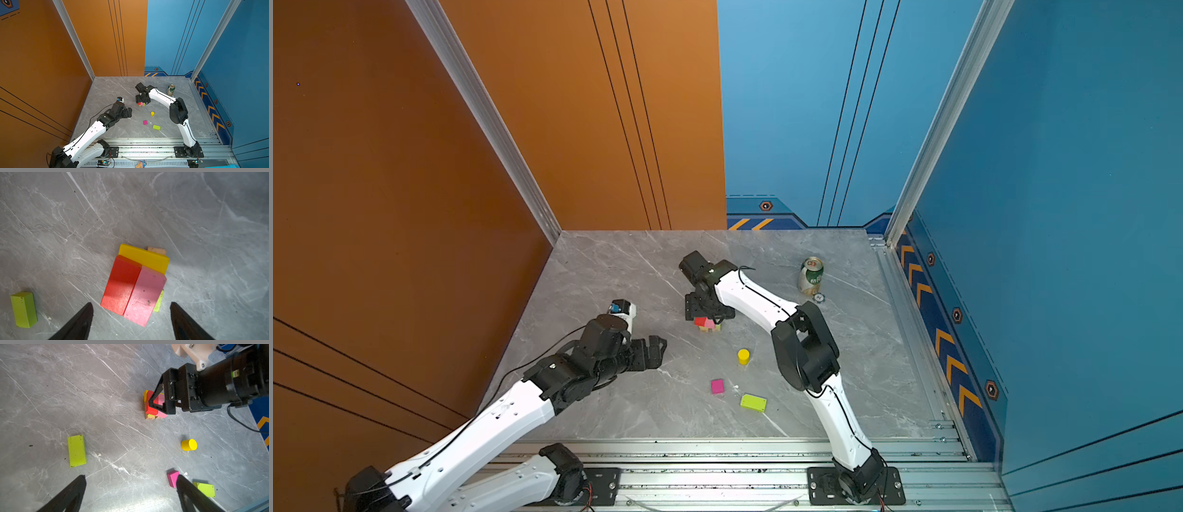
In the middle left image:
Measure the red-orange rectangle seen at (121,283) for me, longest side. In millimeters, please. 62
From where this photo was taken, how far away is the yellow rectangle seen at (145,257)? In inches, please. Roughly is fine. 4
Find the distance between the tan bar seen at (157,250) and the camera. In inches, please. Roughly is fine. 5
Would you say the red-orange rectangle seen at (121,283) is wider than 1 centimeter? yes
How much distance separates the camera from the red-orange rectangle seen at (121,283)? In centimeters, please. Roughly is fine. 10
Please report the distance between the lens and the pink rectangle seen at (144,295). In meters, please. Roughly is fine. 0.10
